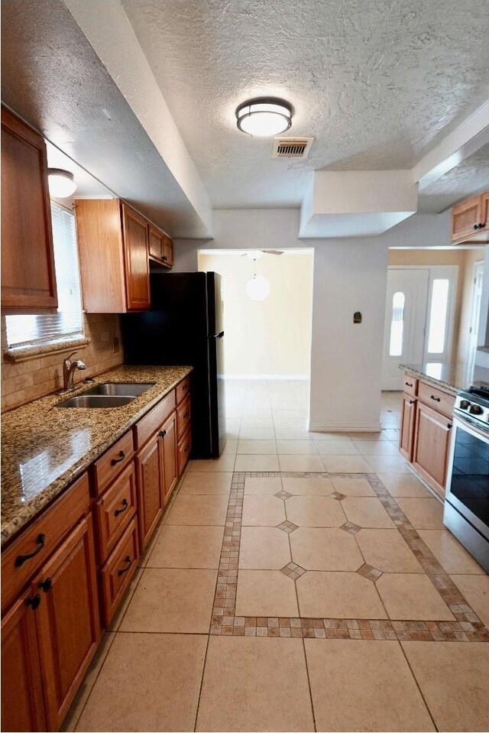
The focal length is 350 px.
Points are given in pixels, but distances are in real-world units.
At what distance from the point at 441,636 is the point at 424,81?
103 inches

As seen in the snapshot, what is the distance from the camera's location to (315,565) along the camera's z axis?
2.01 metres

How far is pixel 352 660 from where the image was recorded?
57.8 inches

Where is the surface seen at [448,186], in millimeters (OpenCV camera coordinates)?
(1654, -1459, 2820)

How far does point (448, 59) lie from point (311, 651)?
267 centimetres

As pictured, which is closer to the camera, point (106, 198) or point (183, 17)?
point (183, 17)

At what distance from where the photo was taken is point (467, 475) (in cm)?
216

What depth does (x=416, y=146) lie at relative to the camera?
2.37 m

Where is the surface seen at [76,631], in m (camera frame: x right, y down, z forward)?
(-0.60, 0.94, 1.24)

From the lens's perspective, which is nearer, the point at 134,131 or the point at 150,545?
the point at 134,131

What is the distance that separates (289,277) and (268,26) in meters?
5.14

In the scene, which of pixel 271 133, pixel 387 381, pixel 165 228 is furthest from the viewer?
pixel 387 381

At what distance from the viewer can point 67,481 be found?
1134 millimetres

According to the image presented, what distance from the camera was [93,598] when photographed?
138 cm

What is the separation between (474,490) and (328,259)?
267 cm

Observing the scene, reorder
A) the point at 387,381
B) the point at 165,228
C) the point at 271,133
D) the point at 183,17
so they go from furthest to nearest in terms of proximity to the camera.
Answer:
the point at 387,381 → the point at 165,228 → the point at 271,133 → the point at 183,17

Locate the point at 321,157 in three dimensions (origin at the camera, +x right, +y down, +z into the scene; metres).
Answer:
(0.56, -1.52, 2.54)

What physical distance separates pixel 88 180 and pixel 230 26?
1171 millimetres

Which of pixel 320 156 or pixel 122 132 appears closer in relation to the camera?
pixel 122 132

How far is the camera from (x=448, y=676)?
4.61ft

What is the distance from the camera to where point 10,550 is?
2.92 feet

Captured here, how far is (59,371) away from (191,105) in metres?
1.74

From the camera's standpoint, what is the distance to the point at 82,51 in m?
1.04
